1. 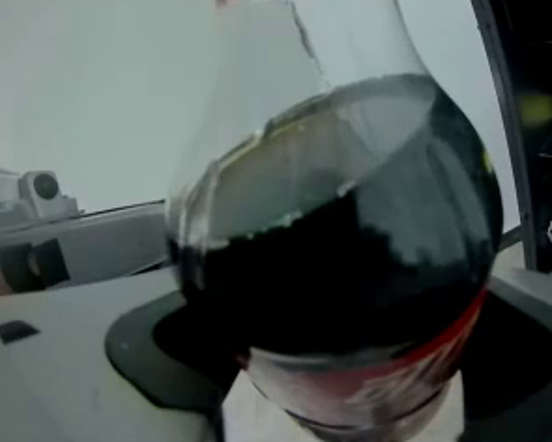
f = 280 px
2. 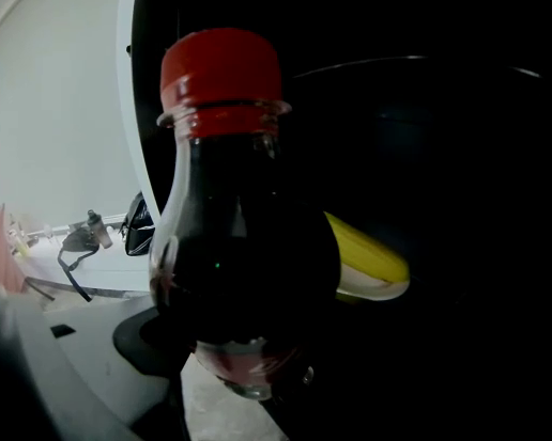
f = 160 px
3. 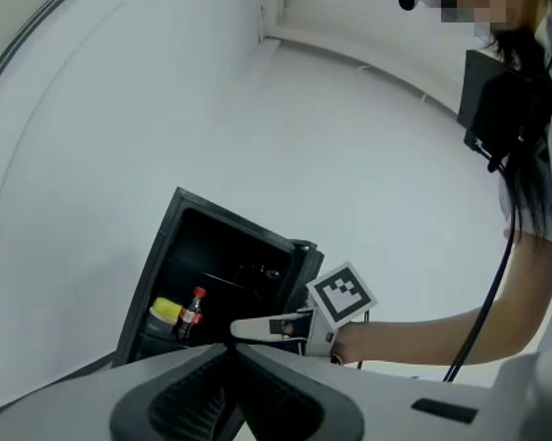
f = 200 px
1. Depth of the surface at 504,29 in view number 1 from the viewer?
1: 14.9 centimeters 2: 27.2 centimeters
2
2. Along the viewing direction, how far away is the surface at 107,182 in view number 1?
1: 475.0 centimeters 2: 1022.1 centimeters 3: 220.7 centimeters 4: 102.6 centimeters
4
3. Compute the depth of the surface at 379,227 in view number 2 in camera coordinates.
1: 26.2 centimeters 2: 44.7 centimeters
1
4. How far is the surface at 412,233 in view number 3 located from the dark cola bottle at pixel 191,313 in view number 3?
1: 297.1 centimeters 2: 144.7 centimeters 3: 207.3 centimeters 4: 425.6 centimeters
2
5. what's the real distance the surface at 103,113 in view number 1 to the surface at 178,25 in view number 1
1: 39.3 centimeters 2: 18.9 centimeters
1
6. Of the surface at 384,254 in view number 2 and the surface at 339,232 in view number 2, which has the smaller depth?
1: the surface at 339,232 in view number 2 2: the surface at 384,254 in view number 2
2
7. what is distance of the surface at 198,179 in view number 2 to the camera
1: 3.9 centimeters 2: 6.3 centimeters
2
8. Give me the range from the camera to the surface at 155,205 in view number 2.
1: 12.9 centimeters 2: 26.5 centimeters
1
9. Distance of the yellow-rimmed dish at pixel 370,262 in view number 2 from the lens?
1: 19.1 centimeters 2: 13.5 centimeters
1
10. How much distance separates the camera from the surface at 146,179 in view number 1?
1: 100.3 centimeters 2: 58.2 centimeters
1
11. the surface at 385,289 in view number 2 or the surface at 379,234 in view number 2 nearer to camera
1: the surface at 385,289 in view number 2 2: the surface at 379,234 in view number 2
1
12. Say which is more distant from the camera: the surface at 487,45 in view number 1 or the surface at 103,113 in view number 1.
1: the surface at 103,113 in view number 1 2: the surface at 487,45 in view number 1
1
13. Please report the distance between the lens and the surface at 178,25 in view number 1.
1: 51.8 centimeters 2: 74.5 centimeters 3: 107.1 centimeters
2
